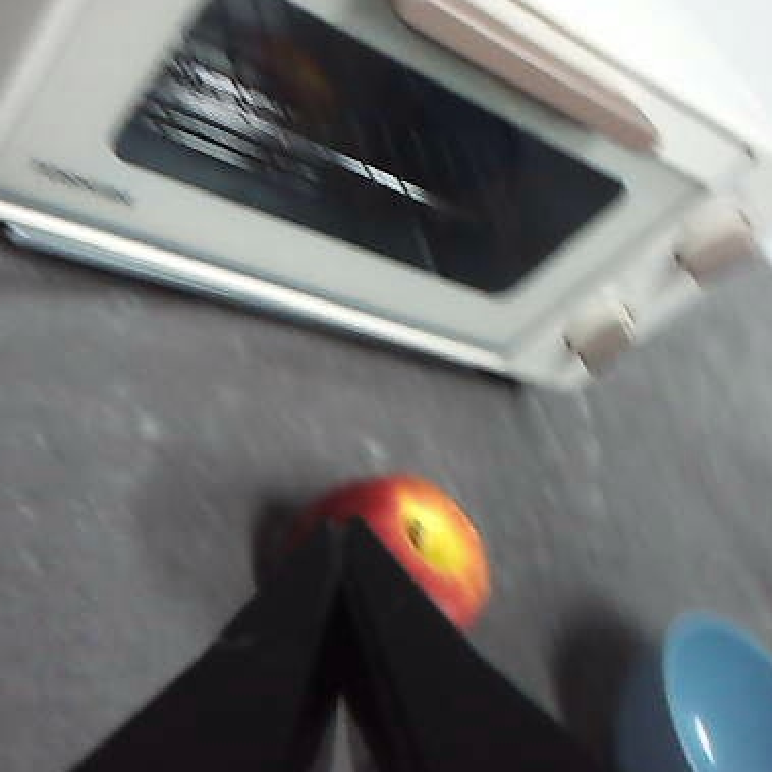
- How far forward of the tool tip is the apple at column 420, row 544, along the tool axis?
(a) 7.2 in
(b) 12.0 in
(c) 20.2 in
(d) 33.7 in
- a
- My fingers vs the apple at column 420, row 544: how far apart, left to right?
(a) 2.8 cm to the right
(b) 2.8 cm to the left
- a
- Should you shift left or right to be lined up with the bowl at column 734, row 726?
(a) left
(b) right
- b
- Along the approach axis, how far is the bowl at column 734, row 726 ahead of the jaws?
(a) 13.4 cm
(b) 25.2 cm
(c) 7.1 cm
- b
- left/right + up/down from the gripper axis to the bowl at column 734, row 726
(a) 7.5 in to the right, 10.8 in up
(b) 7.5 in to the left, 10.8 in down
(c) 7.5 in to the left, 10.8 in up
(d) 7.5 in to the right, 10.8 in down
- d
